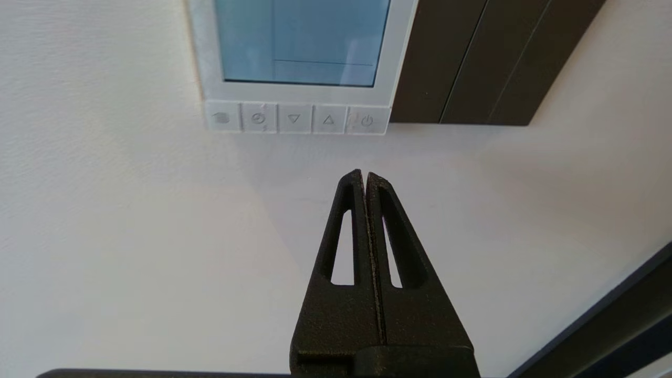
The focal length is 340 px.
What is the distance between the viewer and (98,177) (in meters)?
0.18

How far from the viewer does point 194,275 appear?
249 millimetres

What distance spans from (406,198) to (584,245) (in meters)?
0.20

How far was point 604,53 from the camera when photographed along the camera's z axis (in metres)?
0.17

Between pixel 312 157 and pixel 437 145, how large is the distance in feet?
0.24

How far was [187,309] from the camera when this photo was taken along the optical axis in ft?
0.90

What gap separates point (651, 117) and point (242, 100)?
24.4 cm

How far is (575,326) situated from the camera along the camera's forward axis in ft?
1.37

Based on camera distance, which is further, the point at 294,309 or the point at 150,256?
the point at 294,309

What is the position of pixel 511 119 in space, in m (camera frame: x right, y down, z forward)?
(0.095, -0.041, 0.184)

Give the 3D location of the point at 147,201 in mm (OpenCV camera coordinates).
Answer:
(-111, 4, 199)

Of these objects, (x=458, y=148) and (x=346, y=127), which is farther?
(x=458, y=148)

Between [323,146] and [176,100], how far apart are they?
76 mm

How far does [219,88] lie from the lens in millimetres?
142

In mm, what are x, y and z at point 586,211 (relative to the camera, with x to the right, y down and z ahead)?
(198, 13, 266)

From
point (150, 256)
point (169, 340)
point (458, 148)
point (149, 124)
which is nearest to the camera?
point (149, 124)

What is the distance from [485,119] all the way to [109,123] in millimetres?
189

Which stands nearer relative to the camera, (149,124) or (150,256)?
(149,124)

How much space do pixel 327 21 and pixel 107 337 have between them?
11.78 inches

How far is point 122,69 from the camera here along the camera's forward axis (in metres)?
0.15

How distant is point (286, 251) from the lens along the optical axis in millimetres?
246

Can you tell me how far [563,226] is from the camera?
276 millimetres

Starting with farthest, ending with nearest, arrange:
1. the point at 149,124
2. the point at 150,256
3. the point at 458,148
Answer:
the point at 150,256 → the point at 458,148 → the point at 149,124
